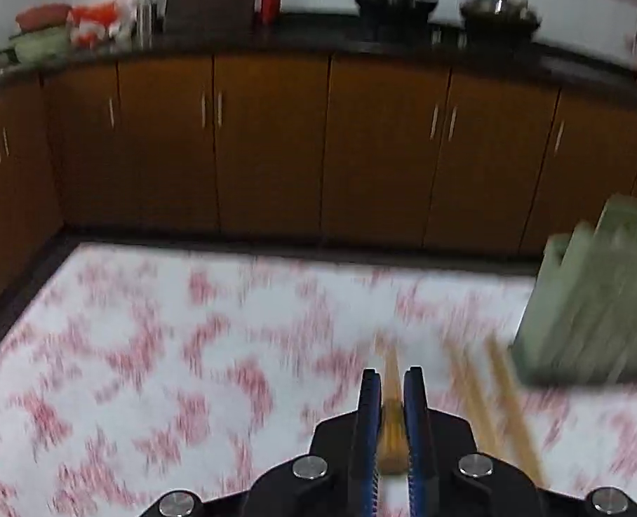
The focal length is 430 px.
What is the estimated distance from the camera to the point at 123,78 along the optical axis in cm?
131.9

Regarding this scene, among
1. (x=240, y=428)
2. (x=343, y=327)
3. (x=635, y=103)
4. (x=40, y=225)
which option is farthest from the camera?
(x=40, y=225)

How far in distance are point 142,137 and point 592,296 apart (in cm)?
151.5

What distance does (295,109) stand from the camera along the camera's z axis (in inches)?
52.72

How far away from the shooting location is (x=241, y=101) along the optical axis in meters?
1.339

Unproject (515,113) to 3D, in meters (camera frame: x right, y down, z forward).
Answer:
(0.627, -0.482, 1.252)

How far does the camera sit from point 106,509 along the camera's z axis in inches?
8.27

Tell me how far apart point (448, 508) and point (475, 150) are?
1.424m

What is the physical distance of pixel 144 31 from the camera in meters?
1.647

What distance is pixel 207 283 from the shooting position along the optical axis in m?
0.403

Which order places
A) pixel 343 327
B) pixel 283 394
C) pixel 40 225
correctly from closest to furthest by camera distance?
pixel 283 394 → pixel 343 327 → pixel 40 225

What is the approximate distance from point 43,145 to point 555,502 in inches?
73.26

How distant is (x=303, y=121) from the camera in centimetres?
135.9

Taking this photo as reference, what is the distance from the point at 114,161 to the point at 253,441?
4.957 feet

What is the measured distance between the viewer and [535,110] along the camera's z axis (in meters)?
1.235

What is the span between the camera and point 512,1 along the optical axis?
1.242 metres

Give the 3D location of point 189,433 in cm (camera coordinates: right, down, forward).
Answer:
(-9.0, 11.5, 26.6)

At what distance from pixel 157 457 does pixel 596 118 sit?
60.83 inches

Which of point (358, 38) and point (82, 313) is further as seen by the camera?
point (358, 38)

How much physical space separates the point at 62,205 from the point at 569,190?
2.024 metres

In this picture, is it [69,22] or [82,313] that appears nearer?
[82,313]

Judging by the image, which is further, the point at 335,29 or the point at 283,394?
the point at 335,29

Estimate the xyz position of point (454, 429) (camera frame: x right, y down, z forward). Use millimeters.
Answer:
(30, 39, 89)
